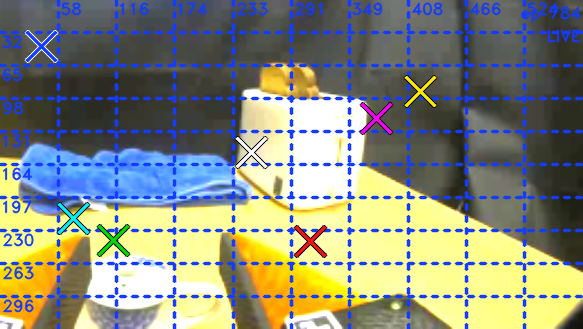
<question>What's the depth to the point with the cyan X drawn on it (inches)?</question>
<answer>13.7 inches</answer>
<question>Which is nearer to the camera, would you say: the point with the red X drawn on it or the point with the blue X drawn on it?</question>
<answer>the point with the red X drawn on it</answer>
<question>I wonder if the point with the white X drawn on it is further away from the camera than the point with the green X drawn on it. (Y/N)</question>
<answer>Y</answer>
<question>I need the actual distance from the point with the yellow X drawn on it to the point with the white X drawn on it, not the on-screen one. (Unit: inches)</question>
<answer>17.4 inches</answer>
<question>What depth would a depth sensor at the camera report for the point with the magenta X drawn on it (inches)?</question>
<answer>30.0 inches</answer>
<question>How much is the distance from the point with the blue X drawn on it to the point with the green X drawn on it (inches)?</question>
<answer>16.3 inches</answer>
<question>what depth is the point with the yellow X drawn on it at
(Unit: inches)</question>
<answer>29.7 inches</answer>
